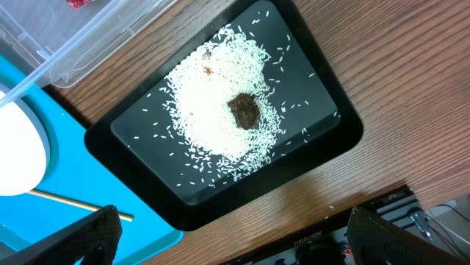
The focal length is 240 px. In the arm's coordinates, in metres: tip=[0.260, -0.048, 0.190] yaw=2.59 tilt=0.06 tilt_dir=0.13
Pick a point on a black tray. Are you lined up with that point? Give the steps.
Black tray: pixel (189, 205)
Going straight down, the gripper lands at: (242, 84)
Error right in the image ≈ -0.075 m
Error up in the image ≈ -0.186 m
Image right, in the arm's axes = (cos(yaw), sin(yaw)) = (cos(2.59), sin(2.59)) = (-0.852, 0.524)
Image up, in the arm's axes = (-sin(yaw), cos(yaw)) = (-0.524, -0.852)
Move = error right × image right + error up × image up = -0.075 × (-0.852, 0.524) + (-0.186) × (-0.524, -0.852) = (0.161, 0.119) m
Target = tip + move = (0.260, -0.048) + (0.161, 0.119) = (0.421, 0.071) m
Distance to move = √(0.161² + 0.119²) = 0.200 m
Lined up (within 0.02 m)? 0.200 ≥ 0.02, so no
